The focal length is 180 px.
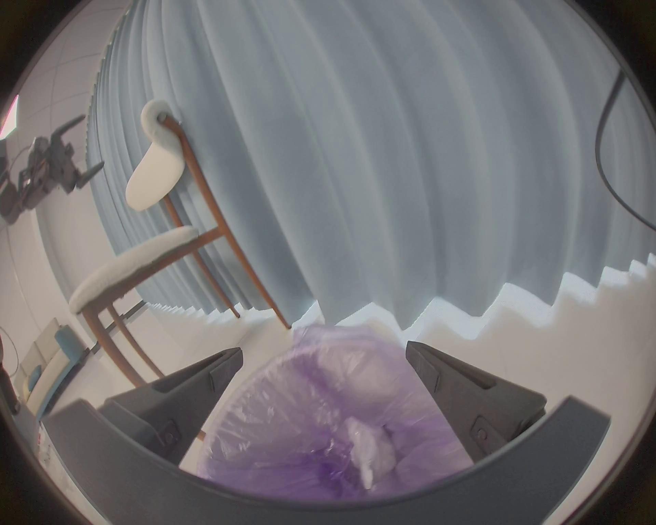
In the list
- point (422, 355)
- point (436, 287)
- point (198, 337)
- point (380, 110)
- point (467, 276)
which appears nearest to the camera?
point (422, 355)

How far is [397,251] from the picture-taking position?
1.014 ft

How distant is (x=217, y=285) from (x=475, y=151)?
894mm

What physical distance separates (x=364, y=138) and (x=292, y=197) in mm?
191

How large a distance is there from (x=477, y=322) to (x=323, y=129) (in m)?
0.562

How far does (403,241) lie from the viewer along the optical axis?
0.305 metres

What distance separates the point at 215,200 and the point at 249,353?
1.617 ft

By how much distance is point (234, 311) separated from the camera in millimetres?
744

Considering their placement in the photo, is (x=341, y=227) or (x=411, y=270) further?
(x=341, y=227)

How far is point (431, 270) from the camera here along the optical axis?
36.4 cm

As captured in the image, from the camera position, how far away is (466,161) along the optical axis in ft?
0.708

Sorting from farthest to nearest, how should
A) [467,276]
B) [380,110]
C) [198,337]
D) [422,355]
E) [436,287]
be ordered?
1. [198,337]
2. [436,287]
3. [467,276]
4. [380,110]
5. [422,355]

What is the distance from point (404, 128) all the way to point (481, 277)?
0.323m

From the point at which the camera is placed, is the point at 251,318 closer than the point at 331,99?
No

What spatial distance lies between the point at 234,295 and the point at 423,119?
0.846 m

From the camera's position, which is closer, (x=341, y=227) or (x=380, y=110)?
(x=380, y=110)

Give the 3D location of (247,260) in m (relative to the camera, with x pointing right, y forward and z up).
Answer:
(-0.224, 0.472, 0.005)

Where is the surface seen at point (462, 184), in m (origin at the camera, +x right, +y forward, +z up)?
(0.234, 0.246, 0.135)

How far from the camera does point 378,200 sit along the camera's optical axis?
10.73 inches

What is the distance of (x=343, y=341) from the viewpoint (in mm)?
177

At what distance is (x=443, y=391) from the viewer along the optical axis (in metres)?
0.057

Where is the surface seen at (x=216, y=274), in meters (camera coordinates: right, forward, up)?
(-0.462, 0.667, -0.049)

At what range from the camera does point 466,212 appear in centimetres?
26.3
